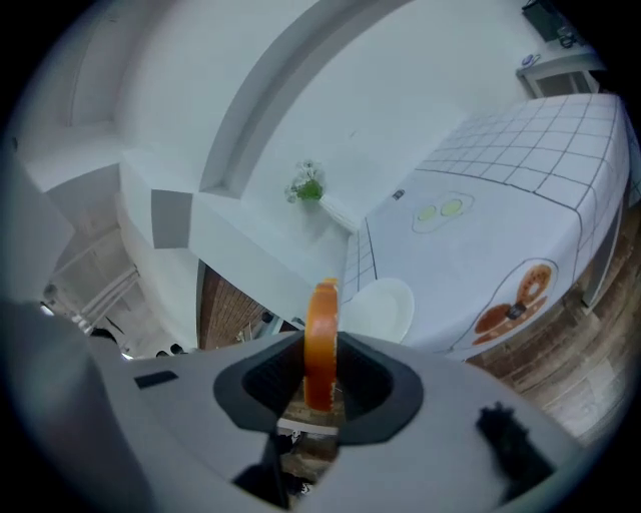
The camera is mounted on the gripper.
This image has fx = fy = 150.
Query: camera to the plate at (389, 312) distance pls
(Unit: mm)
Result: about 209 mm
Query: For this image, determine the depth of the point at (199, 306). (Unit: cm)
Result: about 138.3 cm
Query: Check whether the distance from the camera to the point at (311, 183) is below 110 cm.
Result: yes
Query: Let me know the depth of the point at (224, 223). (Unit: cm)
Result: about 59.5 cm
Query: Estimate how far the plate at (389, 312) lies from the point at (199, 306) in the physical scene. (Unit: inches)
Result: about 76.7 in
